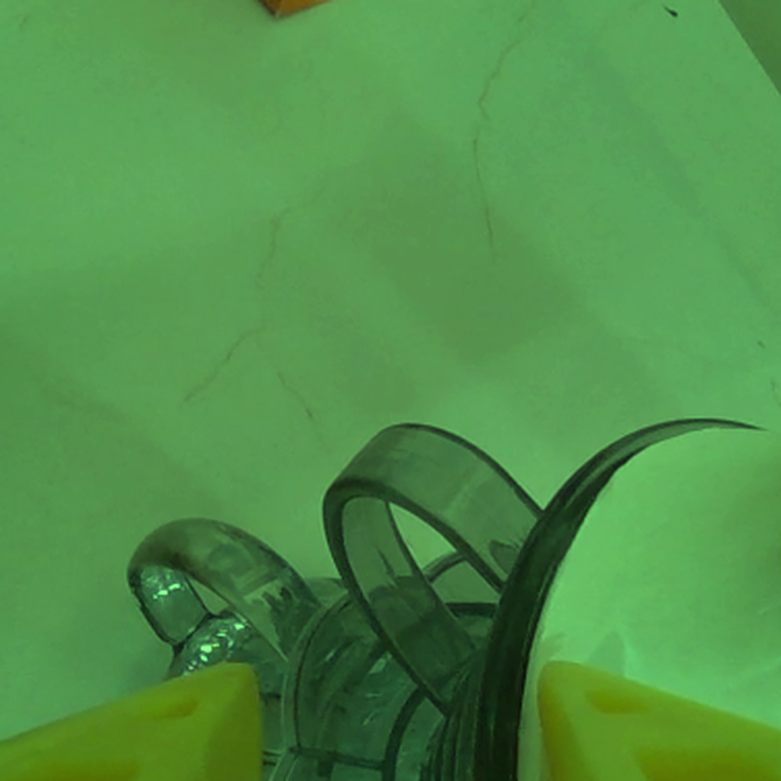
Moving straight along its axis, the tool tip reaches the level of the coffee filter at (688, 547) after 0.027 meters.
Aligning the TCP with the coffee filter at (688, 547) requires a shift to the right.
